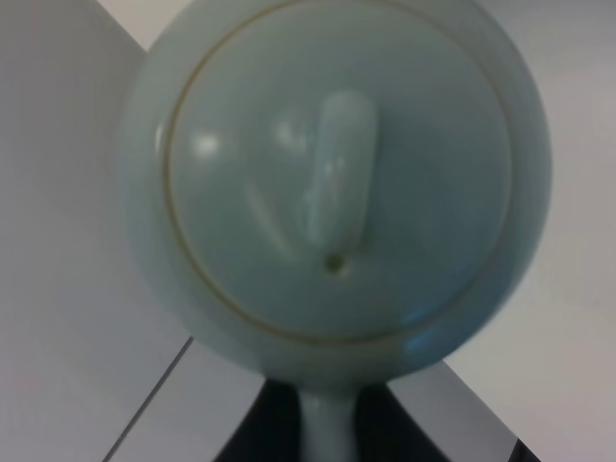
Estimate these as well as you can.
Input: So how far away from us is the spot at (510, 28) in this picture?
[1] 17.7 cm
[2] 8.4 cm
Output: [1] 17.7 cm
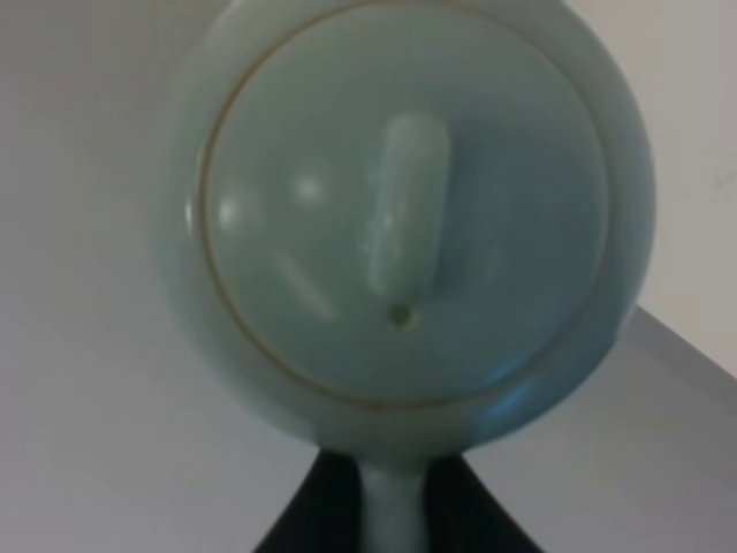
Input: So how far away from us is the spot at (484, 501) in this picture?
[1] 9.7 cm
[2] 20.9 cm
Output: [1] 9.7 cm
